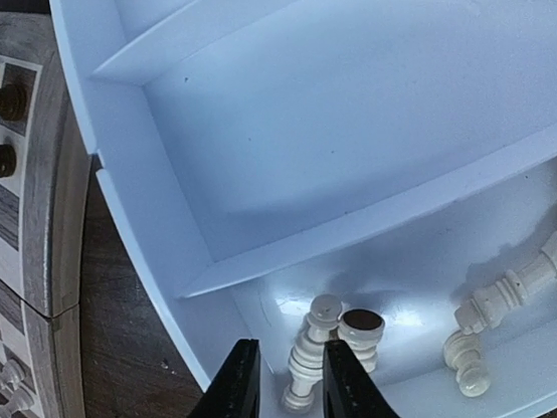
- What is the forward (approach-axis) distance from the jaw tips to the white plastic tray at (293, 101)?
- 2.1 inches
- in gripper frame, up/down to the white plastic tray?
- 2.5 inches up
